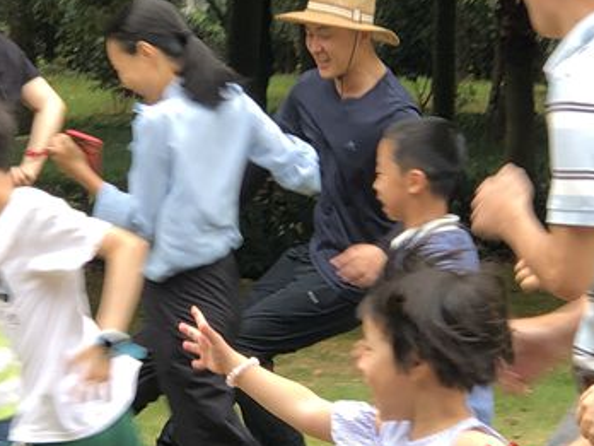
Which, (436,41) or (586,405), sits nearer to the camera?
(586,405)

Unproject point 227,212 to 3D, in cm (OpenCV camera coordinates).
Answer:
(-22, -3, 569)

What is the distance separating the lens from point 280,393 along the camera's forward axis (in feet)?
12.2

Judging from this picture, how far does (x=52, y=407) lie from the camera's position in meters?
4.22

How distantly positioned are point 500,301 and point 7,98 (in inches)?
148

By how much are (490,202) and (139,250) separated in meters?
1.17

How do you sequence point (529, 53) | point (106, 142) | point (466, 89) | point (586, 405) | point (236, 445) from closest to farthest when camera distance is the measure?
point (586, 405) < point (236, 445) < point (529, 53) < point (106, 142) < point (466, 89)

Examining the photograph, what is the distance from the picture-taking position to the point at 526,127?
57.3 feet

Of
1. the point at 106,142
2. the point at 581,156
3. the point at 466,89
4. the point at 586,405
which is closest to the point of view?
the point at 586,405

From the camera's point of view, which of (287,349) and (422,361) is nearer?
(422,361)

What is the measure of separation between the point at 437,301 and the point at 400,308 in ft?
0.23

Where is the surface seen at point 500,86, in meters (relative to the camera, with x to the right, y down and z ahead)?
(2.94, -1.97, 26.19)

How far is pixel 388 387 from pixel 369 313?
0.48ft

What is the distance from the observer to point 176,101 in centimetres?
556

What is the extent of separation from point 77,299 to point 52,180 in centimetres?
1540

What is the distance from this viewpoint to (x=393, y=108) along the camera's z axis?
20.5 ft

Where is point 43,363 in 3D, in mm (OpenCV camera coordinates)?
(-599, 332, 4214)

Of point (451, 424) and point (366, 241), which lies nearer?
point (451, 424)

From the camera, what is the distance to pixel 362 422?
362 cm

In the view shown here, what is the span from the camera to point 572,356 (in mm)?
3706

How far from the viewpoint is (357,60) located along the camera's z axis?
6342 mm

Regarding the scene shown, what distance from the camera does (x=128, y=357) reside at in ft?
14.3

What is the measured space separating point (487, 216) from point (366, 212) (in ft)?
9.01
